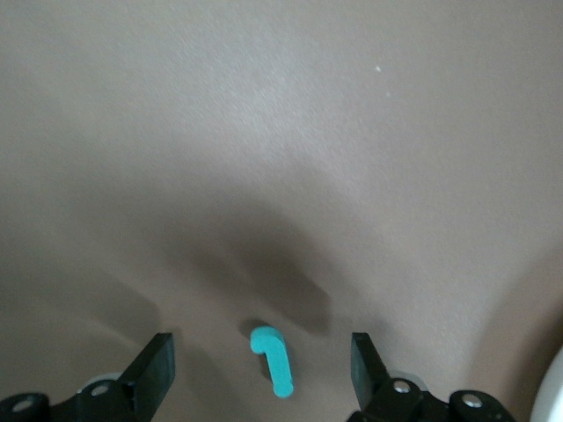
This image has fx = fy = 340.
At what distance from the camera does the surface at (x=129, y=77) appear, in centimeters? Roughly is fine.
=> 14 centimeters
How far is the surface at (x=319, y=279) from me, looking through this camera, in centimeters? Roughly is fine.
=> 16 centimeters
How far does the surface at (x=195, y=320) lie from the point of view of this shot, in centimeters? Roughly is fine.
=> 16 centimeters
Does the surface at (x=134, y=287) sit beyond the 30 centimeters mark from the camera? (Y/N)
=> N
